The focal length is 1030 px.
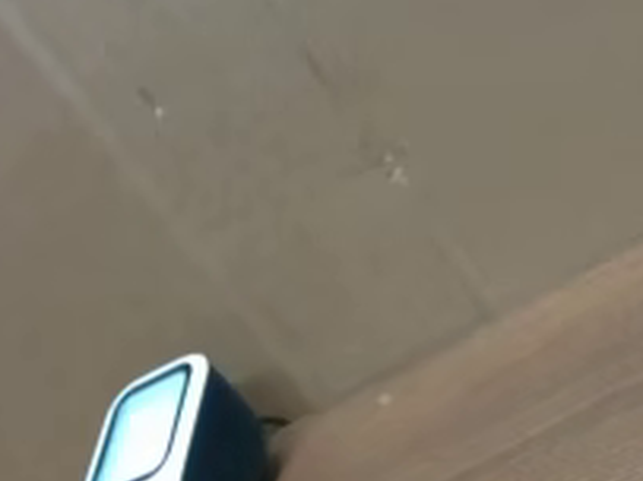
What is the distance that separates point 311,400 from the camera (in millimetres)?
723

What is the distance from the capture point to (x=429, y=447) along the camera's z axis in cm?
56.0

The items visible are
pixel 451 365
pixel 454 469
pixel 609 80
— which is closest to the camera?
pixel 454 469

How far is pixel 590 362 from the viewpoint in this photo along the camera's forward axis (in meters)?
0.53

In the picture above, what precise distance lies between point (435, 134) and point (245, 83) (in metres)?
0.12

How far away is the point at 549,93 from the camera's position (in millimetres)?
589

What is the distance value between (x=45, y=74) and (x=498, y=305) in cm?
31.2

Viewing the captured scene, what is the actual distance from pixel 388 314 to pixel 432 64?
0.17m

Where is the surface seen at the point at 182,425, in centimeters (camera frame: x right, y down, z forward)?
(-7.8, 10.8, 61.5)

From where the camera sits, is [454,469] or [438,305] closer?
[454,469]

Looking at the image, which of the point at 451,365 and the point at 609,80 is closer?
the point at 609,80

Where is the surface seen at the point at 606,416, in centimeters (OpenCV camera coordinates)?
(13.5, 8.4, 47.2)

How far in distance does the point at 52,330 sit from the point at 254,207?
0.607ft

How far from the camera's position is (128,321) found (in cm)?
73.1

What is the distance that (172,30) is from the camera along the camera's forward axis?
63.2 centimetres

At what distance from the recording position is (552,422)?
49.7cm

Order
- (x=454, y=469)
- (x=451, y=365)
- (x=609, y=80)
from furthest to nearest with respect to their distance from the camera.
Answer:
(x=451, y=365) → (x=609, y=80) → (x=454, y=469)

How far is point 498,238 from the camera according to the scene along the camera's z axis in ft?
2.09

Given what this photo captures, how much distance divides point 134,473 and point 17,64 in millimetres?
257

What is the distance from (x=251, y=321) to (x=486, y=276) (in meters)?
0.16

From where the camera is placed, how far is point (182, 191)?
2.221 feet

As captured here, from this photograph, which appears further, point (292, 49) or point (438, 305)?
point (438, 305)

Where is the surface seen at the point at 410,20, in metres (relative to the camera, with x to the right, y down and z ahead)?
(0.052, -0.125, 0.592)
